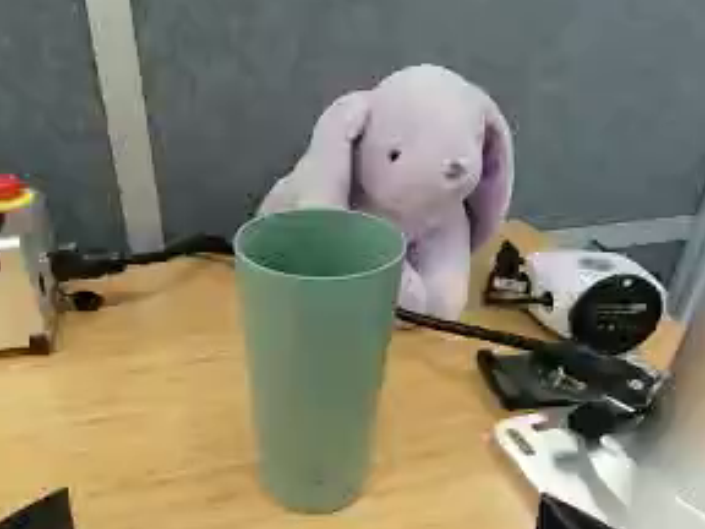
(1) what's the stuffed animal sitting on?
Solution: a wooden table
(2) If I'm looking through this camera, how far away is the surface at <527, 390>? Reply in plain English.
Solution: Approximately 18.1 in.
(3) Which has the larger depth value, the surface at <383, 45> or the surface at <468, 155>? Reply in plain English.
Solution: That's the surface at <383, 45>.
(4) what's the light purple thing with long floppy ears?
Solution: It's a plush bunny.
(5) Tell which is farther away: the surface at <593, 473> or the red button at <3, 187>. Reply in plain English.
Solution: The red button at <3, 187> is further.
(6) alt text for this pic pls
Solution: A tabletop scene with a tumbler, a plush toy and some electronic gear in front of a grey partition.
